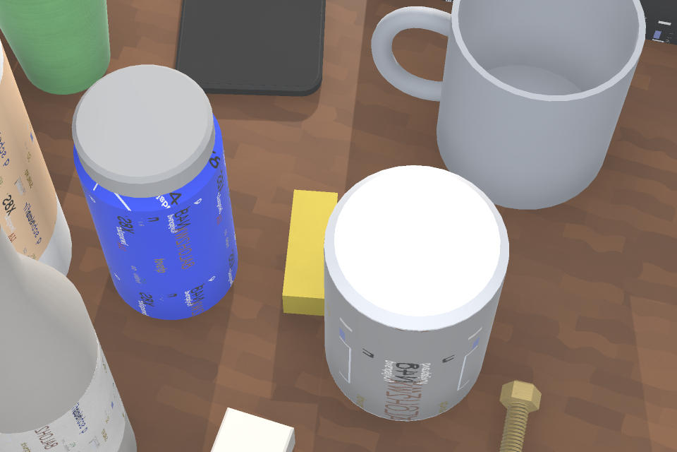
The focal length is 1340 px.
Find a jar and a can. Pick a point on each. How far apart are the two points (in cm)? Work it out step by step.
Jar: pixel (157, 189), depth ≈ 52.9 cm
Can: pixel (411, 289), depth ≈ 52.3 cm
Difference in the image plane ≈ 10.7 cm
Depth difference = 52.9 − 52.3 = 0.6 cm
Distance = √(difference in the image plane² + depth difference²) = √(10.7² + 0.6²) = 10.7 cm
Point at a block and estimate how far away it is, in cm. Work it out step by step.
Position in the image: (307, 252)
Opposite edges: (302, 313), (316, 191)
Span in pixels = √((316 − 302)² + (313 − 191)²) = 123 px
Actual span ≈ 6.0 cm
Depth = focal length × actual span / span in pixels = 1340 × 6.0 / 123 = 65.4 cm
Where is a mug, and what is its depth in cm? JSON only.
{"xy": [533, 57], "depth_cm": 69.5}
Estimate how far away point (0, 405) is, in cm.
46.7
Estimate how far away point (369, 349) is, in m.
0.549
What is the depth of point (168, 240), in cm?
56.2
